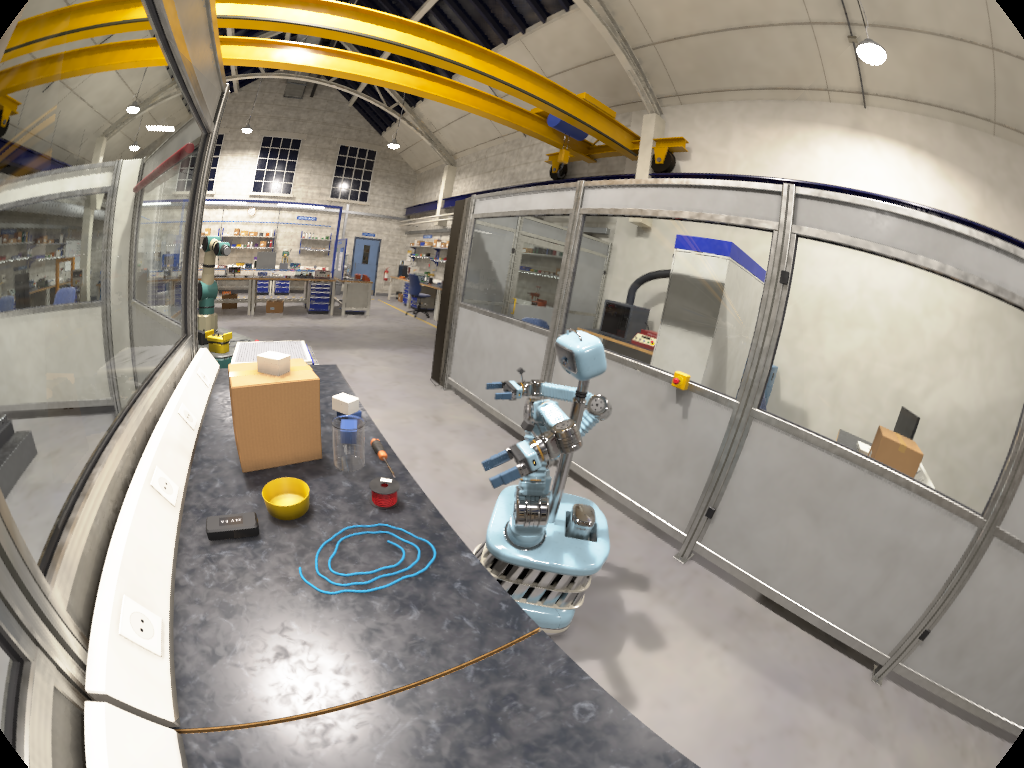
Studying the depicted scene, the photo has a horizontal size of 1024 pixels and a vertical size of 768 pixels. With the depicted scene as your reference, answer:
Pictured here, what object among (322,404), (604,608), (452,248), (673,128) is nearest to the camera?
(322,404)

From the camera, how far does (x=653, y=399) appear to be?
220.9 centimetres

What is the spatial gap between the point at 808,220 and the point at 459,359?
351.0cm

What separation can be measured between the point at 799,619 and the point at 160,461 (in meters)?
2.962

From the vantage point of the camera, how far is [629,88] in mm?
4586

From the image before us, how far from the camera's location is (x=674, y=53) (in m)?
3.491

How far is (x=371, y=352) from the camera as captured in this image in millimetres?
5407

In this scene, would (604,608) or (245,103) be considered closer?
(604,608)

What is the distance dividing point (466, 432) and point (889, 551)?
10.764 feet

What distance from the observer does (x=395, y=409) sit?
11.666 ft

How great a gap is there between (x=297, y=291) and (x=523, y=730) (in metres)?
13.564

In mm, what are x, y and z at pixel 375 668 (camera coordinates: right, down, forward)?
(-223, 465, 455)

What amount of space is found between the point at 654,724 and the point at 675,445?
155.5 centimetres

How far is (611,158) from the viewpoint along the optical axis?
18.131 feet

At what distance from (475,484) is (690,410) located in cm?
151.9

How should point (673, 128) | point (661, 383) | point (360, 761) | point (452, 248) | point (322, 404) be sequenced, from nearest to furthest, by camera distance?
point (360, 761) < point (322, 404) < point (661, 383) < point (452, 248) < point (673, 128)

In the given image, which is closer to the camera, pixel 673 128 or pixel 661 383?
pixel 661 383

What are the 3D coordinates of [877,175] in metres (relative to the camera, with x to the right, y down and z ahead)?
(4.275, -2.439, 2.320)

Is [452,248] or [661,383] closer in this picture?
[661,383]

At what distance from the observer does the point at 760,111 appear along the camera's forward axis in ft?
10.928

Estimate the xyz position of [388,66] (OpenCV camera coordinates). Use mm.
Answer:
(-1581, -4065, 3354)

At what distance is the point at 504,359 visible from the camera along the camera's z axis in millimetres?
3433

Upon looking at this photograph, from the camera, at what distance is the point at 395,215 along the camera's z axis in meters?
12.274
